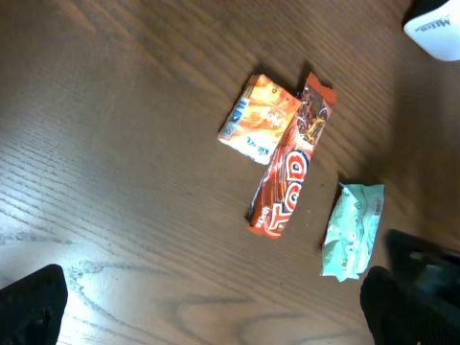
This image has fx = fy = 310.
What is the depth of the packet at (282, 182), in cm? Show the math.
True size ≈ 16.9 cm
Endpoints: (260, 234), (324, 86)
Size in the image = sqrt((324 - 260)^2 + (234 - 86)^2) = 161 px
Depth = focal length * true size / size in the image = 310 * 16.9 / 161 = 32.5 cm
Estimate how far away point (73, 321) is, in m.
0.319
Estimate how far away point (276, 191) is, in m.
0.333
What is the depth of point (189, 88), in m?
0.298
